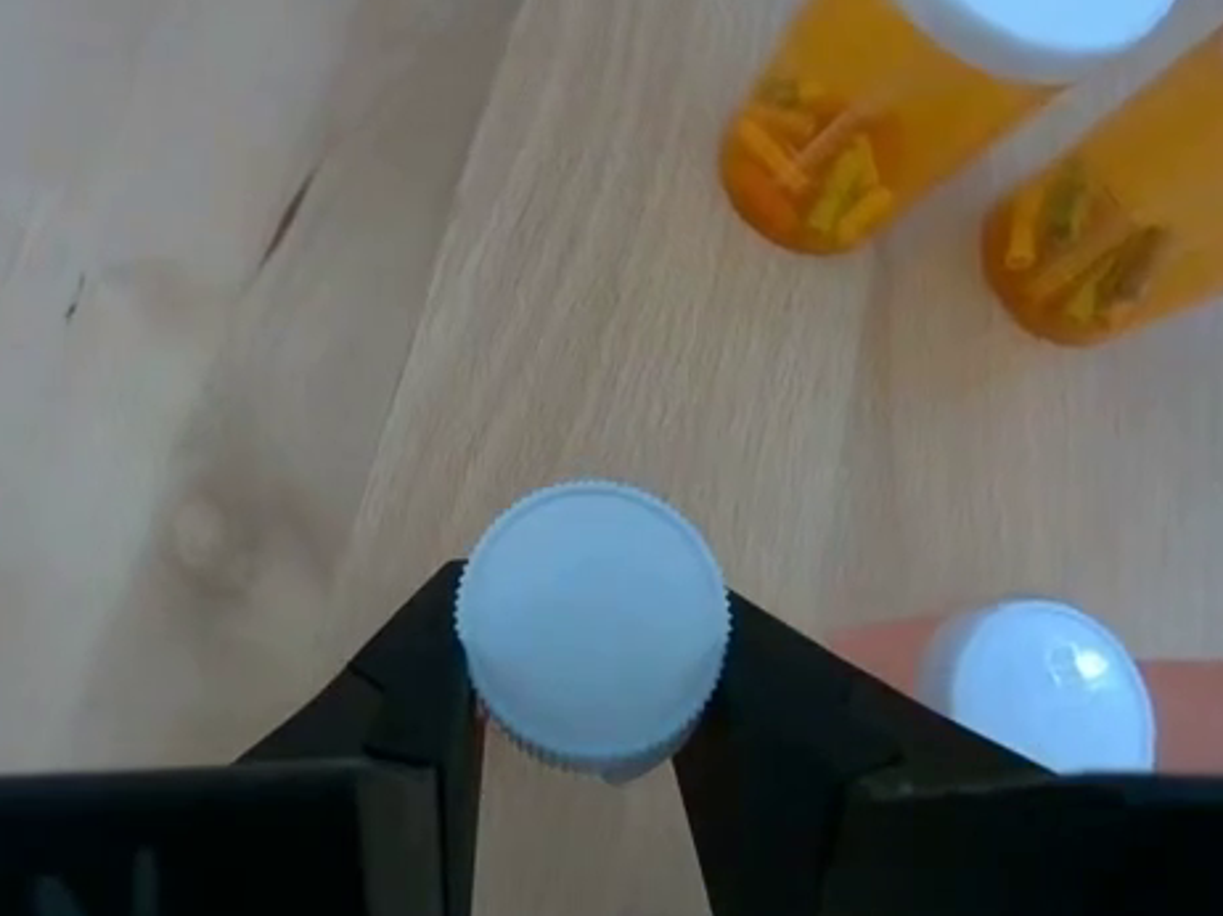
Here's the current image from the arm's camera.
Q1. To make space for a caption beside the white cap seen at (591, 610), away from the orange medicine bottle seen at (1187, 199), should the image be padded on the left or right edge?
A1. Left.

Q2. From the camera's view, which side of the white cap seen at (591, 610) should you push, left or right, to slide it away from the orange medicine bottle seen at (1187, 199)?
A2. Right.

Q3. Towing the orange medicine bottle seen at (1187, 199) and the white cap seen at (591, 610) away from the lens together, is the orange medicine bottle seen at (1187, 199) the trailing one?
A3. No.

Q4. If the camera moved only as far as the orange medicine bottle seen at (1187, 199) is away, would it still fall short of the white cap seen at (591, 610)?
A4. No.

